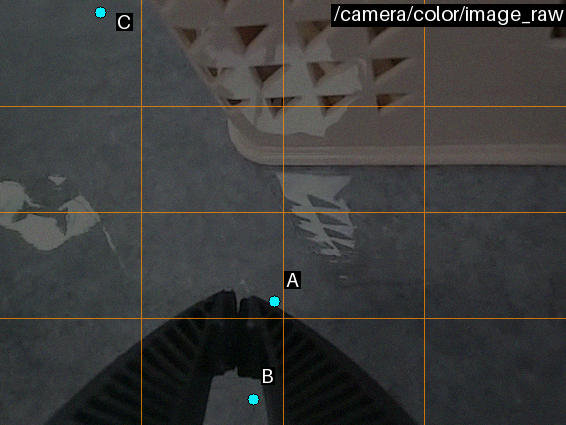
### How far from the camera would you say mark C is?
24.3 centimetres

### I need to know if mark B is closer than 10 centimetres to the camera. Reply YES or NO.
NO

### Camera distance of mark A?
17.2 centimetres

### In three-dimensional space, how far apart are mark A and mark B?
3.1 centimetres

